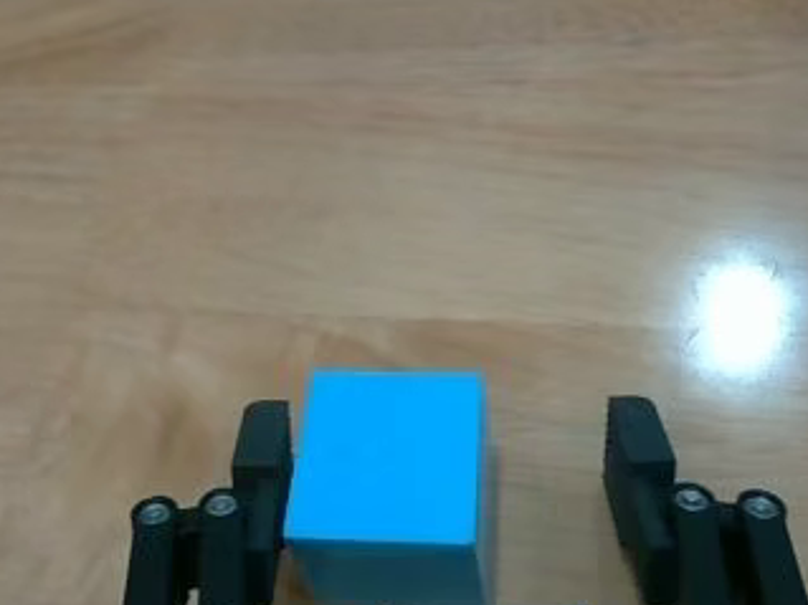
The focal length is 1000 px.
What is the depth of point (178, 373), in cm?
21.5
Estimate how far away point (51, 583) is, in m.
0.186
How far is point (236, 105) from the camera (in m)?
0.272
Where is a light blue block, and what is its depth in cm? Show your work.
Position in the image: (388, 487)
Endpoints: (287, 491), (487, 491)
Span in pixels = 487 − 287 = 200 px
Actual span ≈ 3.1 cm
Depth = focal length × actual span / span in pixels = 1000 × 3.1 / 200 = 15.5 cm
